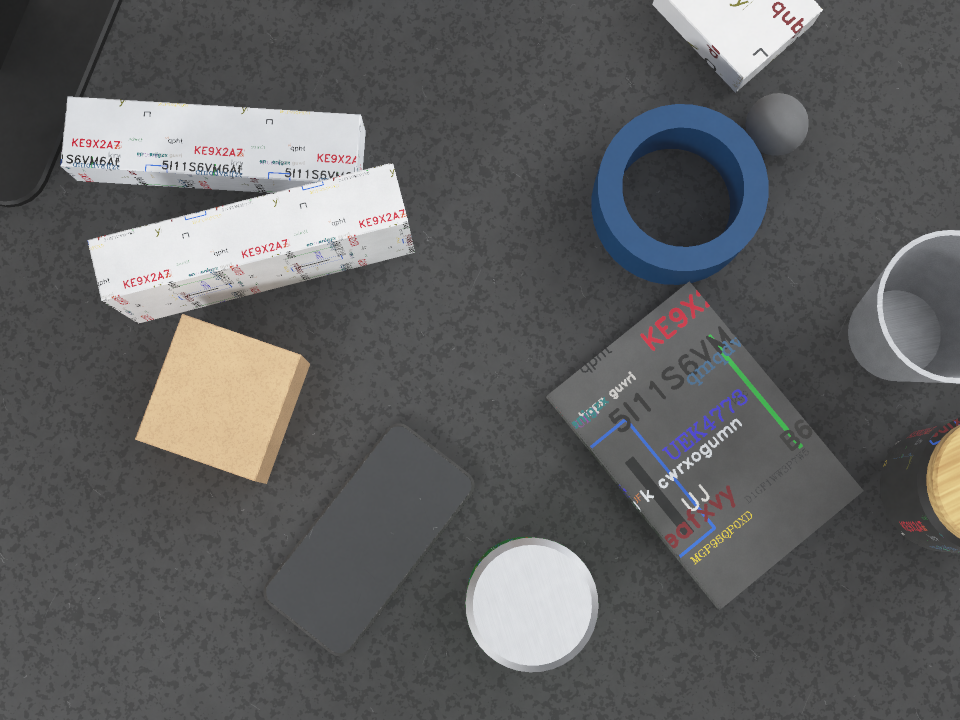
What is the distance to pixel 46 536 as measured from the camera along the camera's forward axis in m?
0.88

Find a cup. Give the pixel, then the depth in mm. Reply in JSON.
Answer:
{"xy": [913, 314], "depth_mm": 890}

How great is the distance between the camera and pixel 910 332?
888mm

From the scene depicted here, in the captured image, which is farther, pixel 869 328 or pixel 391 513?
pixel 391 513

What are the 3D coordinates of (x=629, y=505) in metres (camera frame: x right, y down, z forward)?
(0.095, 0.093, 0.878)

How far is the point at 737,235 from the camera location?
0.85m

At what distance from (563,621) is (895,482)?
0.767 ft

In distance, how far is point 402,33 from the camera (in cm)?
91.6

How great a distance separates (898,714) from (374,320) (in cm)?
41.5

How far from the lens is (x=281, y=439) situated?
0.88 m

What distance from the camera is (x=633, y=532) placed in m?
0.88

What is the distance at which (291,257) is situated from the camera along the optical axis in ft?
2.69

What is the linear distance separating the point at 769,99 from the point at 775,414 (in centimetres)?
20.1

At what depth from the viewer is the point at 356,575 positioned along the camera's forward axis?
2.835 feet

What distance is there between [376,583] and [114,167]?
0.31 m

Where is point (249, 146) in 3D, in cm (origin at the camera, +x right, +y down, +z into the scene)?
(-14.5, -13.4, 86.7)

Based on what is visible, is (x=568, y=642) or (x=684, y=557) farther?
(x=684, y=557)

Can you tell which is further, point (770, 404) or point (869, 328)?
point (770, 404)
